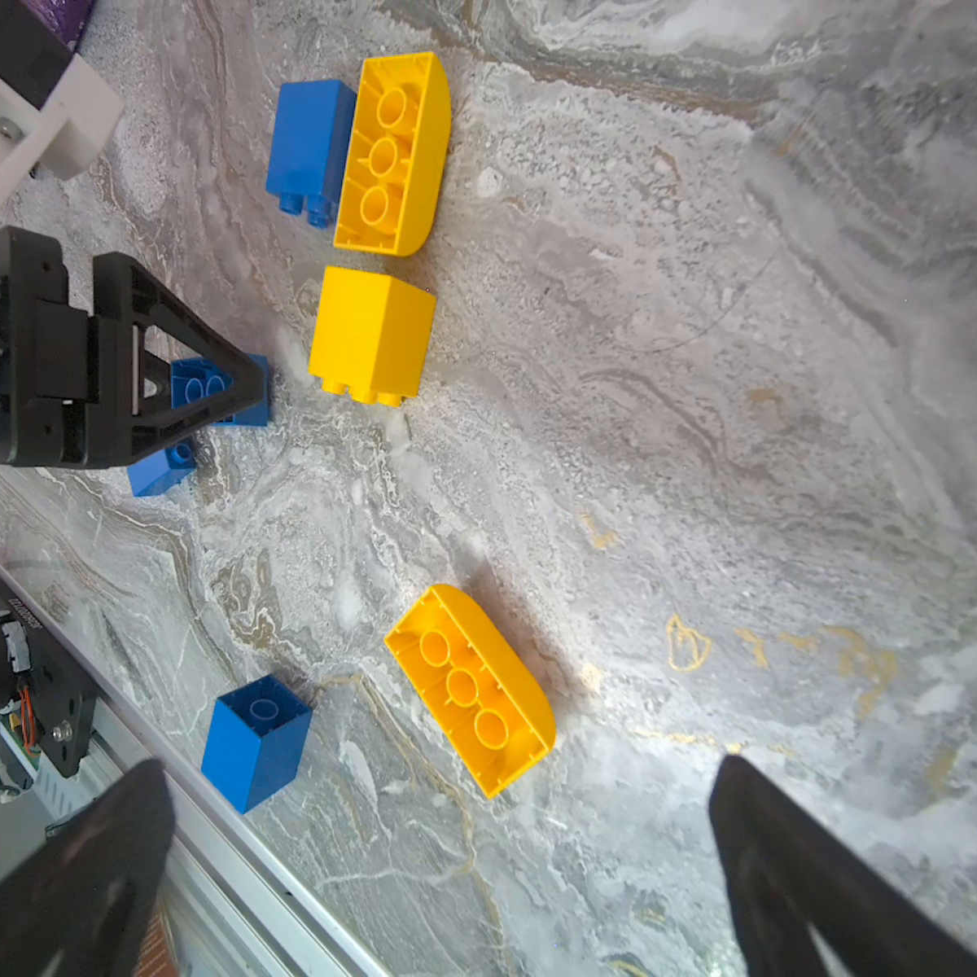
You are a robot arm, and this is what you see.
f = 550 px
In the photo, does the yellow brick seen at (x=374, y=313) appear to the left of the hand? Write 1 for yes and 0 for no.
1

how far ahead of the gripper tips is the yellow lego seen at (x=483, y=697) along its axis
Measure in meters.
Roughly 0.079 m.

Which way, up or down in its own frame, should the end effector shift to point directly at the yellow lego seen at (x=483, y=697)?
It's down.

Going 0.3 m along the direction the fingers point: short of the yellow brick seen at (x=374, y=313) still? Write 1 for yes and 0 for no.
0

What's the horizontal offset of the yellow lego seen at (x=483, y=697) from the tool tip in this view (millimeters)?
It's 17 mm to the right.

